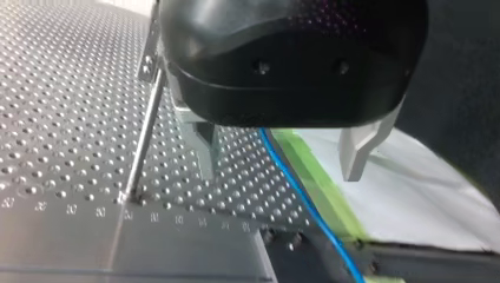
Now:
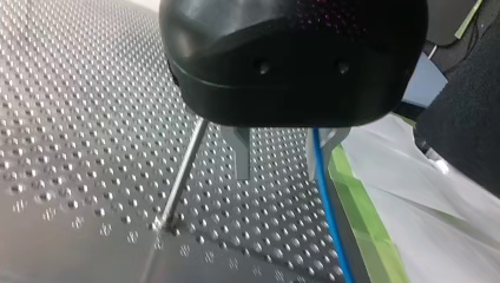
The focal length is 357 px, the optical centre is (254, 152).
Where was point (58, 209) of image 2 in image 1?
[16, 196]
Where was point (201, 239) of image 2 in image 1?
[168, 206]
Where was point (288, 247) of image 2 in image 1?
[248, 201]
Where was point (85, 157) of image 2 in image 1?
[30, 145]
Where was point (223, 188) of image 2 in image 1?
[178, 157]
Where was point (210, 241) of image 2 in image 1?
[176, 206]
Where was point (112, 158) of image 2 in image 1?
[59, 142]
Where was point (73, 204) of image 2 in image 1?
[31, 190]
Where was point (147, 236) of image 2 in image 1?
[114, 209]
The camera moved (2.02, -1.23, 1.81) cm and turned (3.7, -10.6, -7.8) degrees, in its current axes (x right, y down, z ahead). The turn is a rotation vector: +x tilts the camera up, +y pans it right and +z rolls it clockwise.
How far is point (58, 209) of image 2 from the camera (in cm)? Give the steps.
Same point in image 1: (16, 196)
Lens distortion: small
Without the rotation = (16, 196) rotated by (-3.7, 10.6, 7.8) degrees = (96, 188)
Disparity in x = 96 - 58 = 38 px
Pixels from centre = 96 - 254 = -158 px
Depth = (focal length * move right - pixels from centre * move ahead) / disparity = (357 * 2.02 - (-158) * 1.81) / 38 = (721.14 - (-285.98)) / 38 = 1007.12 / 38 = 26.5 cm
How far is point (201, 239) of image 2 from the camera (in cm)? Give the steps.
Same point in image 1: (168, 206)
Lens distortion: small
Without the rotation = (168, 206) rotated by (-3.7, 10.6, 7.8) degrees = (227, 220)
Disparity in x = 227 - 201 = 26 px
Pixels from centre = 227 - 254 = -27 px
Depth = (focal length * move right - pixels from centre * move ahead) / disparity = (357 * 2.02 - (-27) * 1.81) / 26 = (721.14 - (-48.87)) / 26 = 770.01 / 26 = 29.6 cm
